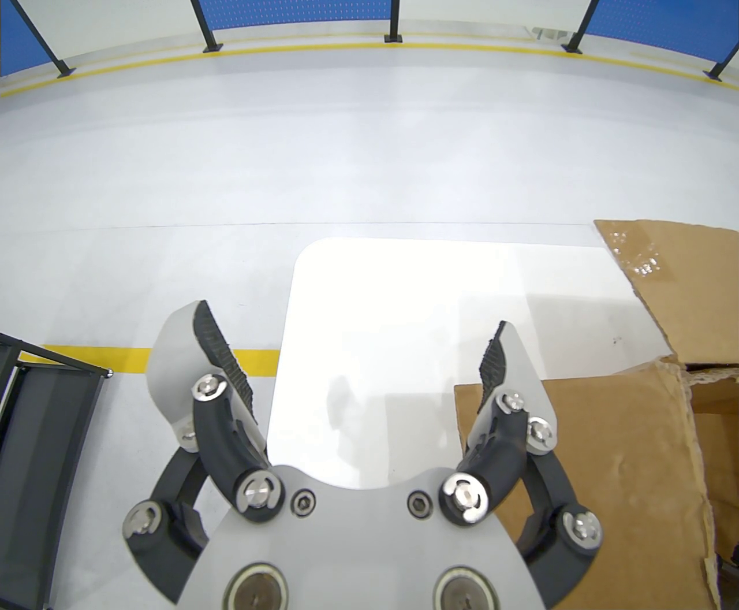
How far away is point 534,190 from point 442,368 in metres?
1.448

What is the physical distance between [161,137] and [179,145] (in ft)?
0.535

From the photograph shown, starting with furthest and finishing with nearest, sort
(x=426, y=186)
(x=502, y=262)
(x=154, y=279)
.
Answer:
1. (x=426, y=186)
2. (x=154, y=279)
3. (x=502, y=262)

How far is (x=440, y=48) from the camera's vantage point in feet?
6.361

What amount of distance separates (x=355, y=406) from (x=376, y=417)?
0.074ft

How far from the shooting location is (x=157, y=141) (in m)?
1.543

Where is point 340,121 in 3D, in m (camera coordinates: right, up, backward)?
(-0.107, 1.095, -1.576)

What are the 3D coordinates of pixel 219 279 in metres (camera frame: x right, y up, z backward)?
(-0.579, 0.129, -1.137)

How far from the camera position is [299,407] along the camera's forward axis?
282 millimetres

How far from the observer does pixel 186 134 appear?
1557mm

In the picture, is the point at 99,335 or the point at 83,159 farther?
the point at 83,159

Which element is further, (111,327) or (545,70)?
(545,70)

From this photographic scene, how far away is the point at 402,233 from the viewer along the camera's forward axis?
1.228 meters

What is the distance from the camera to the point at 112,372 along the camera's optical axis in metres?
0.979

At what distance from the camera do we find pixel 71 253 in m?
1.213

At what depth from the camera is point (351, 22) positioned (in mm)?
1996

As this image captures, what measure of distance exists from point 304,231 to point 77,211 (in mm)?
1217

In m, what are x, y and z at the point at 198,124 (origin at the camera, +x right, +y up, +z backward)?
(-0.962, 1.118, -1.601)

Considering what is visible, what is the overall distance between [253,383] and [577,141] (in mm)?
2083

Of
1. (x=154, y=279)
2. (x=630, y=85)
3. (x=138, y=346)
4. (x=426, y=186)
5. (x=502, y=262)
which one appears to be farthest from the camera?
(x=630, y=85)

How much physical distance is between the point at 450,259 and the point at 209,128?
187.1 centimetres

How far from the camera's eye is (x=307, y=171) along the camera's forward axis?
4.599ft

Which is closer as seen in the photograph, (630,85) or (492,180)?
(492,180)
